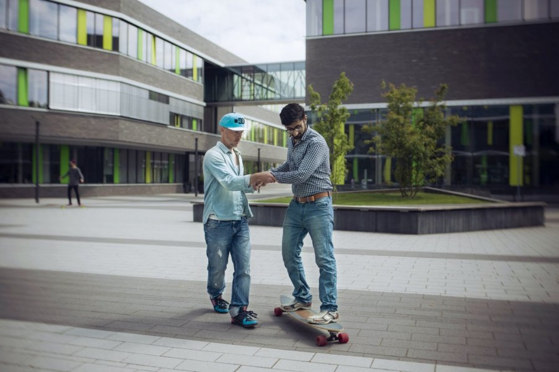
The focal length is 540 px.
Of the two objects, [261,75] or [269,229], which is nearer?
[269,229]

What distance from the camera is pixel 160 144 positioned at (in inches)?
1547

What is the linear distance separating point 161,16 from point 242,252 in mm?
37645

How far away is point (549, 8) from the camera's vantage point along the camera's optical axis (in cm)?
2786

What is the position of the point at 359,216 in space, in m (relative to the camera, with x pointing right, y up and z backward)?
(2.06, -0.79, -13.77)

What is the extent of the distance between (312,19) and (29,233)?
2236cm

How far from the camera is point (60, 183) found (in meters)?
33.4

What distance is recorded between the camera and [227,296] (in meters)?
6.30

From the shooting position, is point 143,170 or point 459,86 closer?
point 459,86

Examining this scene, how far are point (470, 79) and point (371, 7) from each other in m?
6.71

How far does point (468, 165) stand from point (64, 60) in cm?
2401

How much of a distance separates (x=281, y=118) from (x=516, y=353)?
9.35ft

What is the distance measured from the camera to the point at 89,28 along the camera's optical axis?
3319 cm

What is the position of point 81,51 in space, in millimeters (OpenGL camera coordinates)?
(-12078, 8248, -32812)

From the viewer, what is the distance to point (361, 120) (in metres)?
29.9

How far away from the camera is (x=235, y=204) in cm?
524

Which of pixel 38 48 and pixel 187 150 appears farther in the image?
pixel 187 150

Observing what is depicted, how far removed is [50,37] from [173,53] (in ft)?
36.4

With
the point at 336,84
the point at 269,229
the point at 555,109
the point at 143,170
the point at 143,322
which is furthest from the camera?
the point at 143,170

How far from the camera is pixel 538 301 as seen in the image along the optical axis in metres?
6.10

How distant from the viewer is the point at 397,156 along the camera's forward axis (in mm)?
19062

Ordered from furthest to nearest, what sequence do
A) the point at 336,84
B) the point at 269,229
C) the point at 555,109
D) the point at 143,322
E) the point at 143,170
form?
the point at 143,170
the point at 555,109
the point at 336,84
the point at 269,229
the point at 143,322

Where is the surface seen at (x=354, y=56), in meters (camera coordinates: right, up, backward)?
(4.18, 7.27, -30.03)
